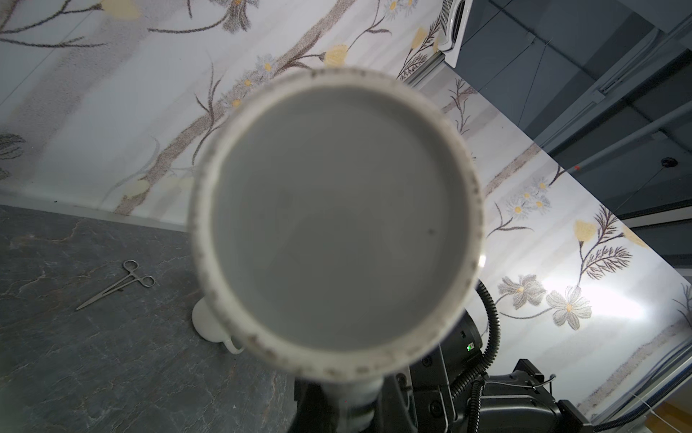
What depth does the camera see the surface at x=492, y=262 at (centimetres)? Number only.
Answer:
73.4
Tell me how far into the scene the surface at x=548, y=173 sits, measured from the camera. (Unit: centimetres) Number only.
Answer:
74.6
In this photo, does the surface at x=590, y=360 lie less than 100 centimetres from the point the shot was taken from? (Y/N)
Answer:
Y
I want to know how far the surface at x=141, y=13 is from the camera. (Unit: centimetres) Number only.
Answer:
33.5
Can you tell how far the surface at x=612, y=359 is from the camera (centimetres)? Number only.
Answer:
63.9
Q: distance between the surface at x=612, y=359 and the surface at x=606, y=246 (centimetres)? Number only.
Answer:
28.1
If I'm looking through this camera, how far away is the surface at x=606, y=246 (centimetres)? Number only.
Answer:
68.6
